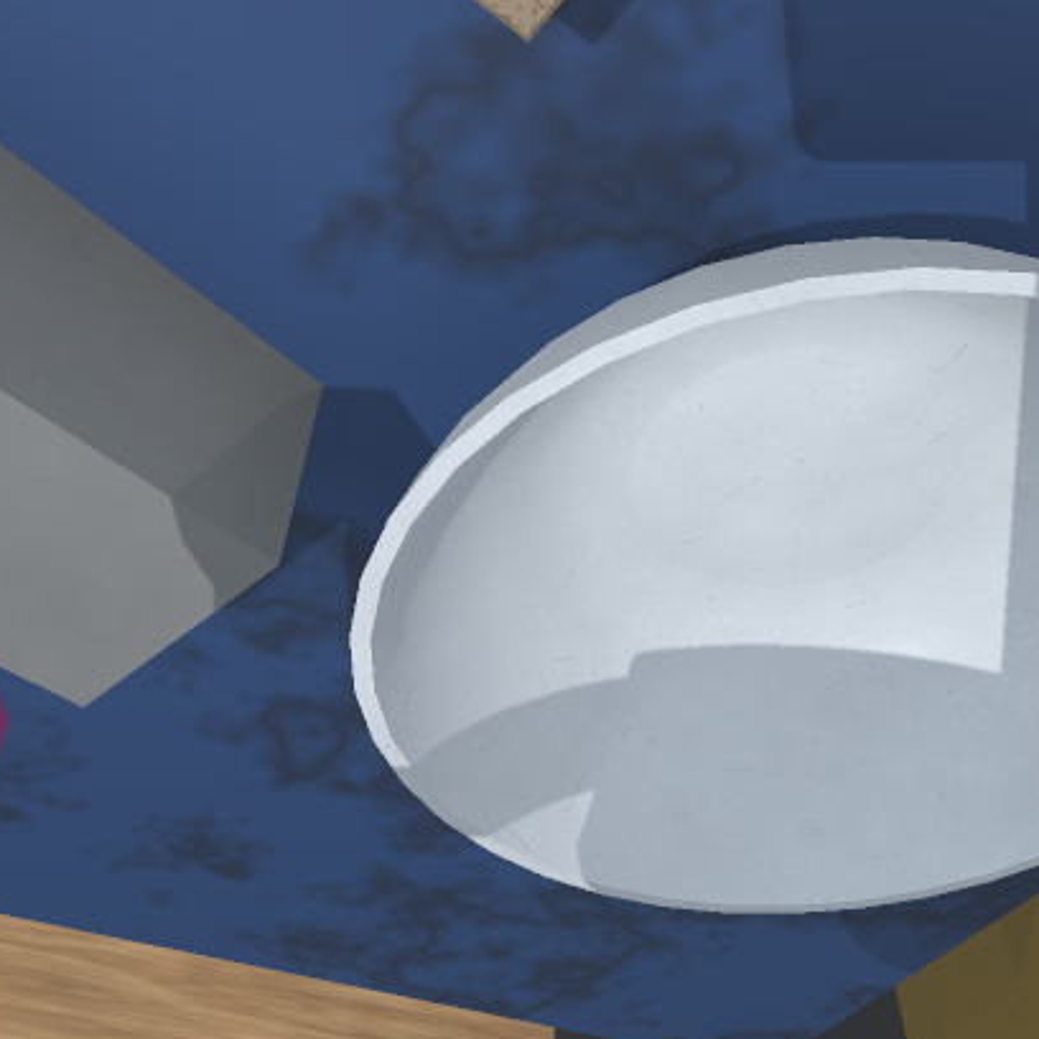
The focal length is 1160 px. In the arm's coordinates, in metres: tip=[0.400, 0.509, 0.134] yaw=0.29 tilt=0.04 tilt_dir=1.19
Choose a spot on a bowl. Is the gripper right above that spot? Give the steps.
Bowl: at (826, 571)
Where the gripper would land: (549, 389)
Offset right in the picture: about 0.056 m
Offset up in the picture: about -0.079 m
Picture right, in the arm's axes = (cos(yaw), sin(yaw)) = (cos(0.29), sin(0.29)) = (0.958, 0.286)
Picture up, in the arm's axes = (-sin(yaw), cos(yaw)) = (-0.286, 0.958)
Move = offset right * picture right + offset up * picture up = 0.056 * (0.958, 0.286) + (-0.079) * (-0.286, 0.958) = (0.076, -0.060) m
New position = tip + move = (0.400, 0.509) + (0.076, -0.060) = (0.476, 0.449) m
Distance to move = sqrt(0.076^2 + (-0.060)^2) = 0.097 m
Lined up (within 0.02 m)? 0.097 >= 0.02, so no
